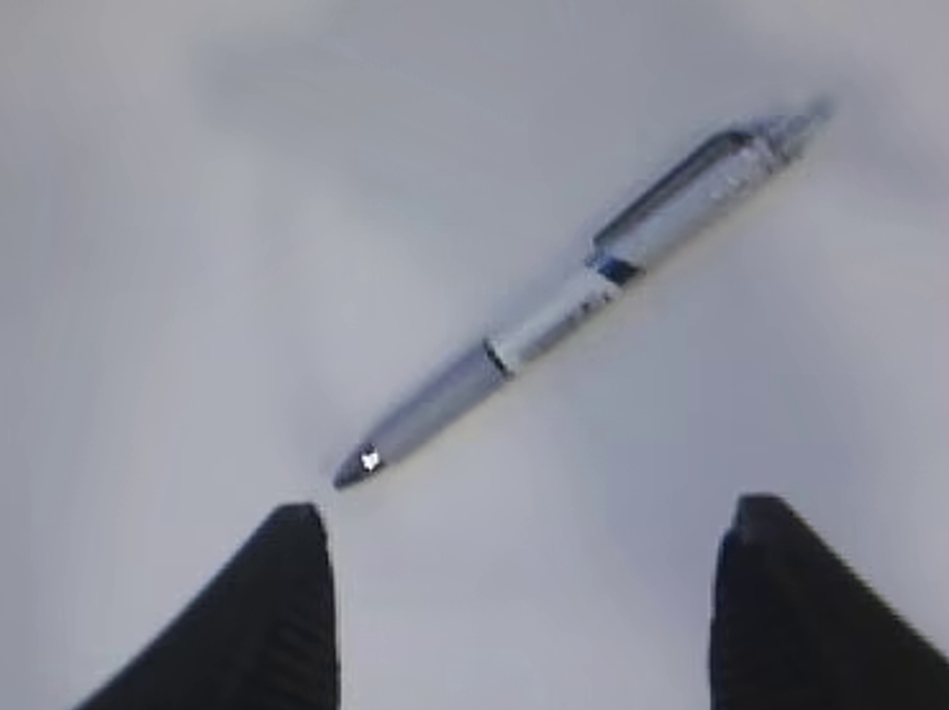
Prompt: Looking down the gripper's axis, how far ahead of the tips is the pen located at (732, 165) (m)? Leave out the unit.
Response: 0.177

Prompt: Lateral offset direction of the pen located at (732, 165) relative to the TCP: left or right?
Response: right

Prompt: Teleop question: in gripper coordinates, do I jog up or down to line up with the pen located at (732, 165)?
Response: down

